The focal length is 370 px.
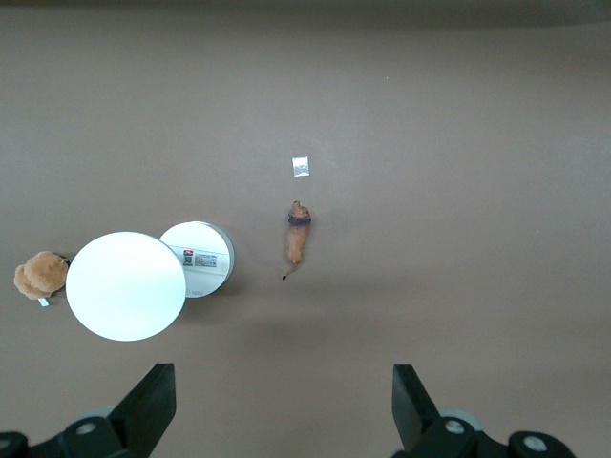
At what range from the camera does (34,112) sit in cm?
58.1

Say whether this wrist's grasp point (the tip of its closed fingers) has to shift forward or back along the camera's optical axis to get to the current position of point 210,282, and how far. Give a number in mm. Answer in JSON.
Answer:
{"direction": "forward", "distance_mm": 408}

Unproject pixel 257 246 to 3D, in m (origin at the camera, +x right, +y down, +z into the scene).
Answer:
(-0.083, 0.022, 0.601)

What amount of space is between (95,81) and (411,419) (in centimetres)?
66.1

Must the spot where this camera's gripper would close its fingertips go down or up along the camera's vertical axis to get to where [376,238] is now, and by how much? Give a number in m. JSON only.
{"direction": "up", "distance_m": 0.054}

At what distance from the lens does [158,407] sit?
13.4cm

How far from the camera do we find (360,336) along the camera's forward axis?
61.3cm

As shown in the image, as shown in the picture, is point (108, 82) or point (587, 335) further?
point (587, 335)

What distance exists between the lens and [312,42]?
0.578 metres

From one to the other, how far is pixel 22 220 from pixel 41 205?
0.040m

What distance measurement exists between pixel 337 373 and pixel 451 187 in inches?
14.14

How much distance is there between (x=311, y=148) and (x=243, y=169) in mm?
113

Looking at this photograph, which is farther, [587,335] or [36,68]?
[587,335]

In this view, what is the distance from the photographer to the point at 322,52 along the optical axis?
57.9 centimetres

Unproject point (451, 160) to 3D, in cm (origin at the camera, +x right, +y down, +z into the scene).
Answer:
(22.9, -11.7, 59.4)

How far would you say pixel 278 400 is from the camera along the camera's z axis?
2.034 feet

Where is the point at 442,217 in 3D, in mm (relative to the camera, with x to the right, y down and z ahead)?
(218, -26, 600)

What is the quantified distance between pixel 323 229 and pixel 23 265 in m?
0.476

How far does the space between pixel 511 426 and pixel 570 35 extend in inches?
25.48

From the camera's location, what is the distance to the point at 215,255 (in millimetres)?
572

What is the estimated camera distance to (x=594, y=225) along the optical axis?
604 millimetres

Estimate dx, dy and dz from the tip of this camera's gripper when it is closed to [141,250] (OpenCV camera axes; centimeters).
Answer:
(-16.2, -4.4, 21.7)

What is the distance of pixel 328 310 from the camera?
24.01 inches

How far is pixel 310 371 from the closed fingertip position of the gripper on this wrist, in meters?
0.483
